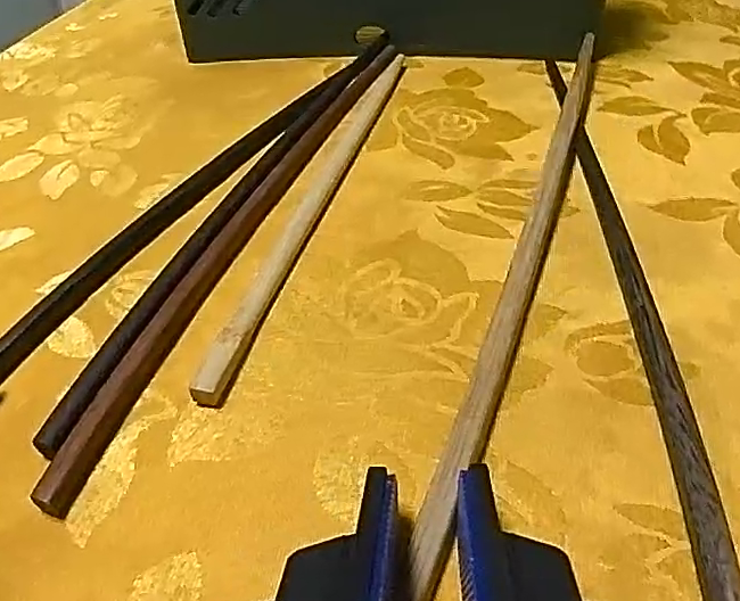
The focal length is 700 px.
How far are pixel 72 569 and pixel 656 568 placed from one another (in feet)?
0.376

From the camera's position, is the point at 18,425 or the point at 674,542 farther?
the point at 18,425

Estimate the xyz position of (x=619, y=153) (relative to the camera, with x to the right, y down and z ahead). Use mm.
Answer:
(84, -51, 225)

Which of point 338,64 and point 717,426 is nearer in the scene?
point 717,426

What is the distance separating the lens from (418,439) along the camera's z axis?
0.475ft

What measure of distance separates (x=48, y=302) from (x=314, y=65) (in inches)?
7.06

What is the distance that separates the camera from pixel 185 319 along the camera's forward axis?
181 mm

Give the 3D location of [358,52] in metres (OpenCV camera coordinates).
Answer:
(-0.007, -0.118, 0.320)

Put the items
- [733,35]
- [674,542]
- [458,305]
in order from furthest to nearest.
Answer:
[733,35] > [458,305] > [674,542]

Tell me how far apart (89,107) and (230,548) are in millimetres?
259

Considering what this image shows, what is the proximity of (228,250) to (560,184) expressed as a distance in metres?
0.102

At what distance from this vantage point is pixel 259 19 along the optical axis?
1.048ft

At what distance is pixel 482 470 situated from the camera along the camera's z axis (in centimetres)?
11.7

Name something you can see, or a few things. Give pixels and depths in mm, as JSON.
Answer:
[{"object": "tan chopstick", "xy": [512, 281], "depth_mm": 175}]

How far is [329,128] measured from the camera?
255mm

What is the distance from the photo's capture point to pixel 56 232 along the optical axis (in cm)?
22.9

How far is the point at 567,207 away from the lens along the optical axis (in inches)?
8.00

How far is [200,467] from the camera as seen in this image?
14.5 centimetres
